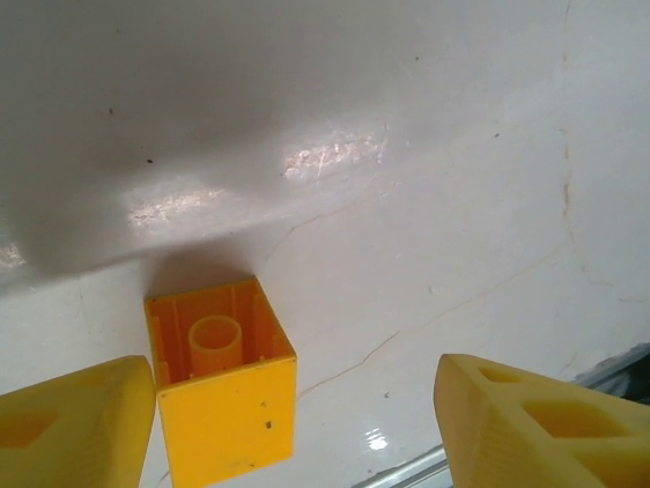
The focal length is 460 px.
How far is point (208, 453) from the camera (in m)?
0.109
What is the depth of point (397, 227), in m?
0.139
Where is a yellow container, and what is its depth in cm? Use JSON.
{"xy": [222, 352], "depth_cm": 10.5}
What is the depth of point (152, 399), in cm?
9.4
